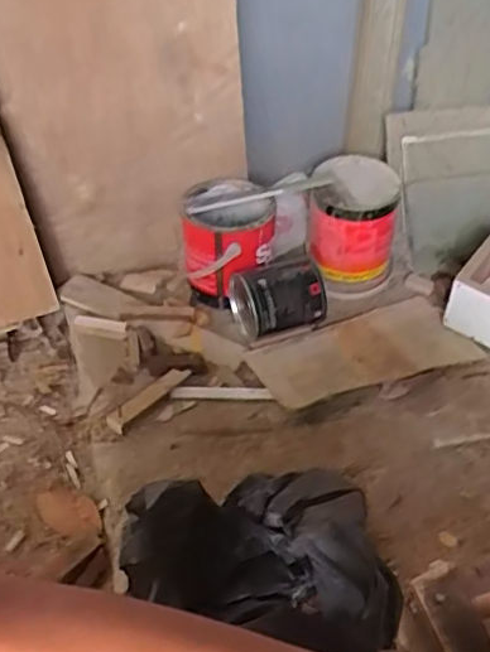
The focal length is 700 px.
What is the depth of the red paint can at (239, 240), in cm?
118.7
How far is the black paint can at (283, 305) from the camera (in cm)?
113.5
